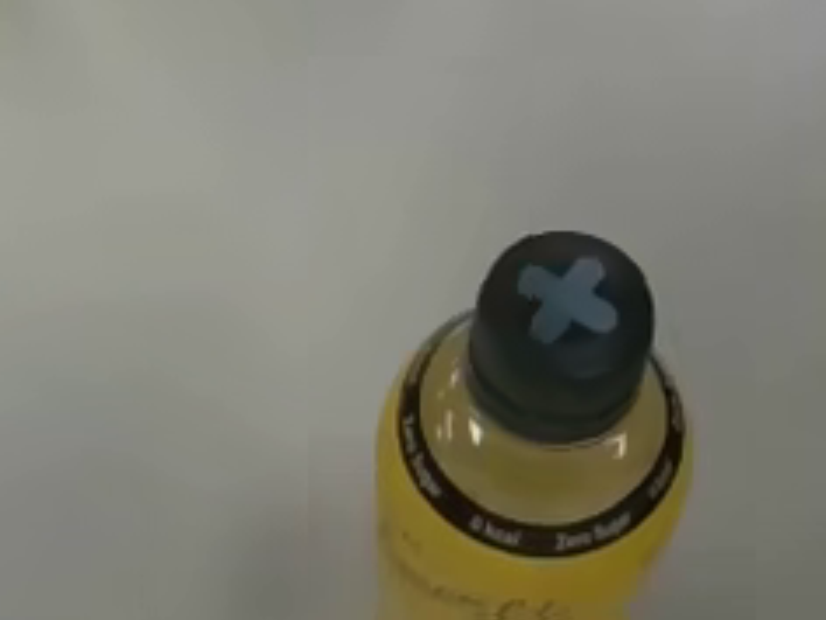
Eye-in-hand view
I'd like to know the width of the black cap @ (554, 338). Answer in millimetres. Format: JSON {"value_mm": 29}
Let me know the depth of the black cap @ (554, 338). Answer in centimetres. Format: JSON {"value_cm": 22.3}
